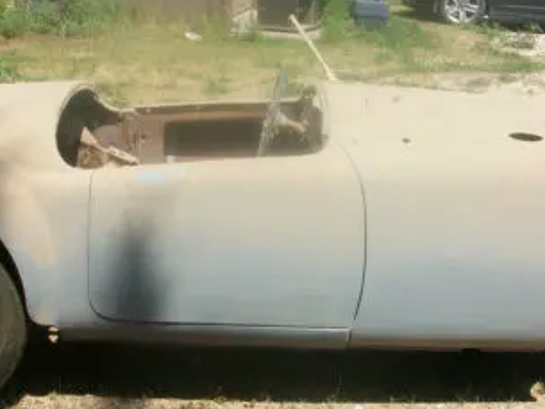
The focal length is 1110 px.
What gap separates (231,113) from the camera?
452cm

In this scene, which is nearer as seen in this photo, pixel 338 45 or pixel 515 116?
pixel 515 116

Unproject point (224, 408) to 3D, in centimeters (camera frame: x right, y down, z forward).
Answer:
(-17, 71, 389)

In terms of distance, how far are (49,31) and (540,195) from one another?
1094cm

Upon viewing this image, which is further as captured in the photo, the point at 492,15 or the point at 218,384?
the point at 492,15

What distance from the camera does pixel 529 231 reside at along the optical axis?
139 inches

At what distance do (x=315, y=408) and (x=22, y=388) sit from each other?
105cm

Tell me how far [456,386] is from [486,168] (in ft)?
3.35

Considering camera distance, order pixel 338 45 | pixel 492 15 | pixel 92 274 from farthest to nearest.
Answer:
1. pixel 492 15
2. pixel 338 45
3. pixel 92 274

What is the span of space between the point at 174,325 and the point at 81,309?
0.98 feet

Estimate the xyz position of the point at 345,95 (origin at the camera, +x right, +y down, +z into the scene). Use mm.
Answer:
(282, -420, 4246)

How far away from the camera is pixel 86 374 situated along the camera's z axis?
4153 millimetres

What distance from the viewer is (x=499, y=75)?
1207 centimetres

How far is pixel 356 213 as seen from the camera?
3.49 metres

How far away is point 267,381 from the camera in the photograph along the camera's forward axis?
13.6 feet

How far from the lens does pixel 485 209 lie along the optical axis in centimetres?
351

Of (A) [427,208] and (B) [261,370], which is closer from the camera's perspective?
(A) [427,208]

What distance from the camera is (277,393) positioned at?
404 cm

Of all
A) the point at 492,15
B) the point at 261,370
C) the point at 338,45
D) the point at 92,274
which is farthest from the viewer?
the point at 492,15

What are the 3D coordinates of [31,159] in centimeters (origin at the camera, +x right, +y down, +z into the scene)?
(-77, -14, 357)

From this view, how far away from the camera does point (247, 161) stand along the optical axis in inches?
140

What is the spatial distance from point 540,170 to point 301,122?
1003mm

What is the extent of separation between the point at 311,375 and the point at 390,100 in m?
1.09
